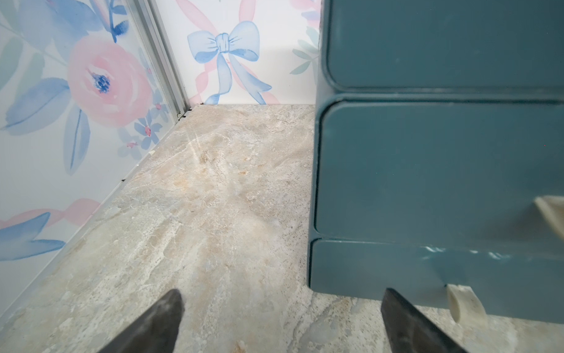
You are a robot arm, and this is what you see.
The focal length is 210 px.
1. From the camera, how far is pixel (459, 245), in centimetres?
Roughly 11.0 cm
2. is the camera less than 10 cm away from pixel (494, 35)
Yes
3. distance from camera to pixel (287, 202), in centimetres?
Roughly 23.1 cm
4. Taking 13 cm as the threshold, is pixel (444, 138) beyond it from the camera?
No
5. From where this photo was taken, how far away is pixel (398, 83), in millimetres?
Roughly 71 mm
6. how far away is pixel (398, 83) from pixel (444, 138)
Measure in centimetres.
Roughly 2.8 cm
